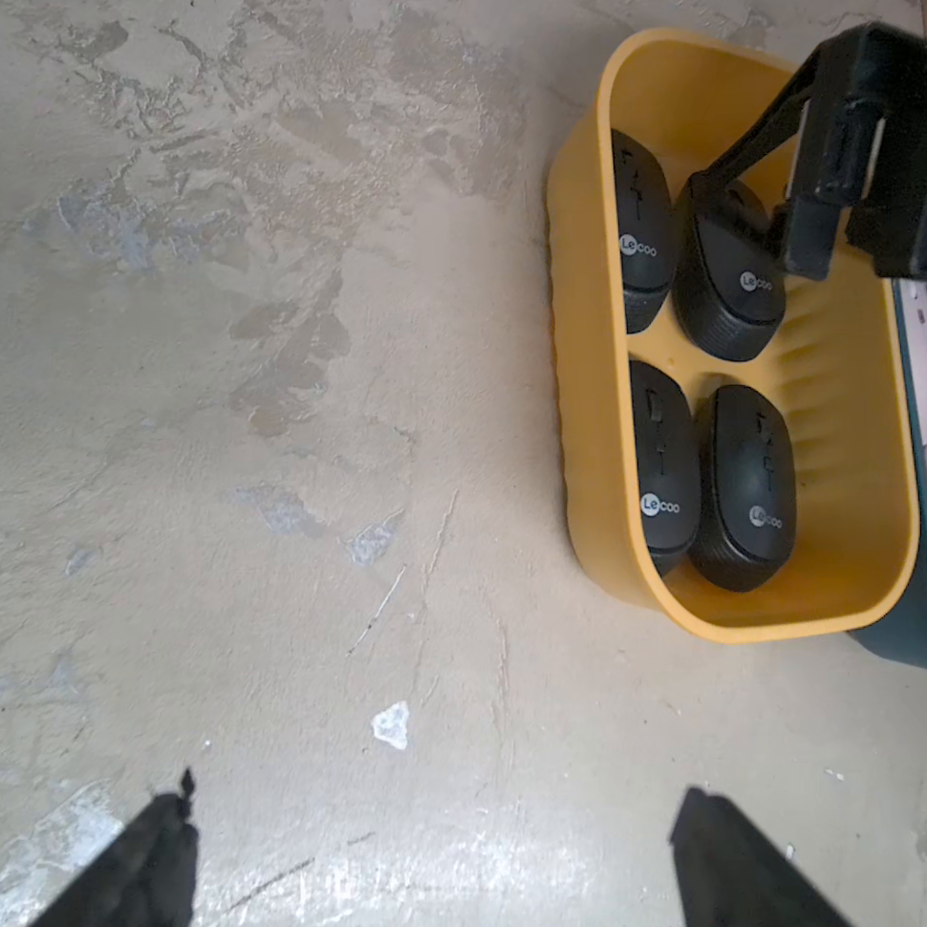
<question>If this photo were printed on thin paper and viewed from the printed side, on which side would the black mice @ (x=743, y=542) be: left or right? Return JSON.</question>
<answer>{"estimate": "right"}</answer>
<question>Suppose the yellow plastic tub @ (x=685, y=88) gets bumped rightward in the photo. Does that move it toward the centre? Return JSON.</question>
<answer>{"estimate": "no"}</answer>
